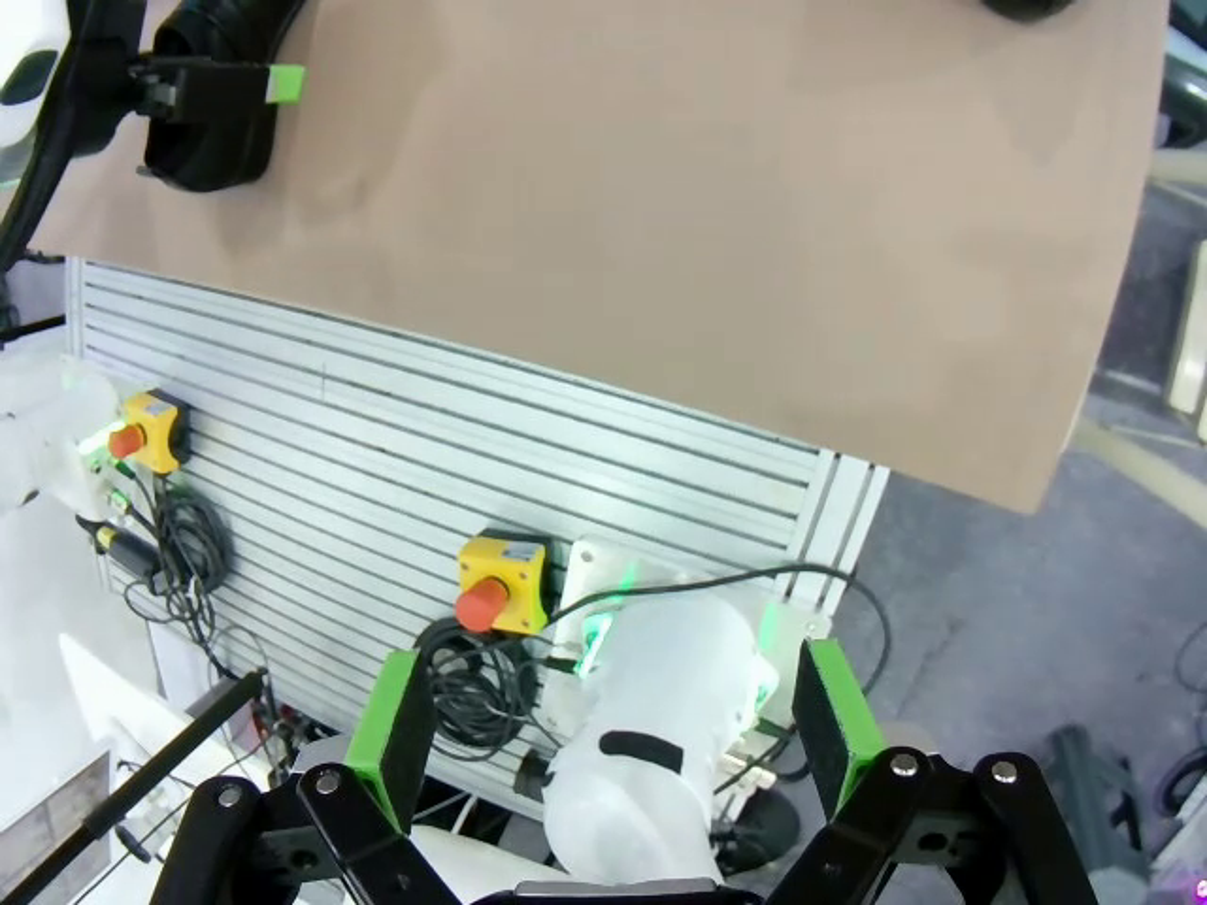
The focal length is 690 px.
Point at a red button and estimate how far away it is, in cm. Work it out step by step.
Location: (483, 602)
Edge pixels: (466, 626), (497, 578)
Size in pixels = √((497 − 466)² + (626 − 578)²) = 57 px
True size ≈ 5.0 cm
Depth = focal length × true size / size in pixels = 690 × 5.0 / 57 = 60.5 cm
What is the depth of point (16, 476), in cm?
60.7
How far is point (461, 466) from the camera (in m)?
0.638
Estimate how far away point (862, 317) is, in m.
0.364
